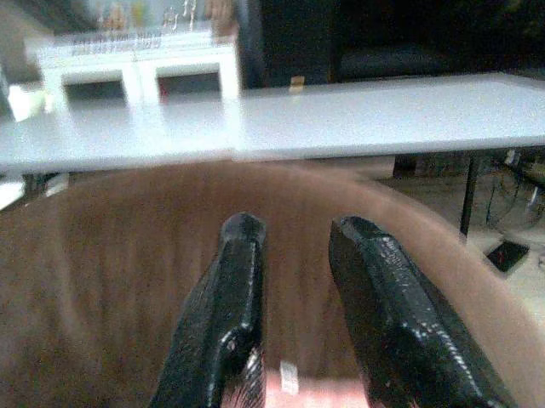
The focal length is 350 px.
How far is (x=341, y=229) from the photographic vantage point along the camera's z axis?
0.283 ft

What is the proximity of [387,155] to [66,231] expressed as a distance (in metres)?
0.53

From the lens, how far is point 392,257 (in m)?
0.07

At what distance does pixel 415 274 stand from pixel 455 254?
1.197 ft

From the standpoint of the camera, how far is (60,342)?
47.8cm

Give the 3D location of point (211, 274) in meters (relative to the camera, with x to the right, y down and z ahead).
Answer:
(-0.012, 0.015, 0.070)

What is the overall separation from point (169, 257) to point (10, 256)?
21.4 centimetres

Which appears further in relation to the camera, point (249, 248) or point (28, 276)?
point (28, 276)

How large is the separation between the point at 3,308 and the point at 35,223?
118mm

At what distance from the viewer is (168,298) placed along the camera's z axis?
479mm

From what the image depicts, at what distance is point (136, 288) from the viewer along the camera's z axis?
482 mm

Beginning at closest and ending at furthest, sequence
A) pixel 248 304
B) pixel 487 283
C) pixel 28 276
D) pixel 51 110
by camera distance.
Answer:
pixel 248 304 → pixel 487 283 → pixel 28 276 → pixel 51 110

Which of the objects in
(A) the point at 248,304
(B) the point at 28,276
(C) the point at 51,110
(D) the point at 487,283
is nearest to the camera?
(A) the point at 248,304

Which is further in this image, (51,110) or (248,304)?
(51,110)

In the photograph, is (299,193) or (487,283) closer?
(487,283)

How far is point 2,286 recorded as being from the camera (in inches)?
17.94

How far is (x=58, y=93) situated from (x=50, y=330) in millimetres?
1144

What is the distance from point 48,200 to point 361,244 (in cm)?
57.8

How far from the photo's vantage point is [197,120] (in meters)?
0.92

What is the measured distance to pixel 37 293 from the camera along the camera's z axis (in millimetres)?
469

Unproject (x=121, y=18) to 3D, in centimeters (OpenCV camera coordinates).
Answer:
(-64.4, -78.7, 145.3)

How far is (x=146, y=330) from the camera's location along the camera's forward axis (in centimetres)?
48.4

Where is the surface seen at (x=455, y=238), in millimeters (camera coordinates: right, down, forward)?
(217, 43, 408)
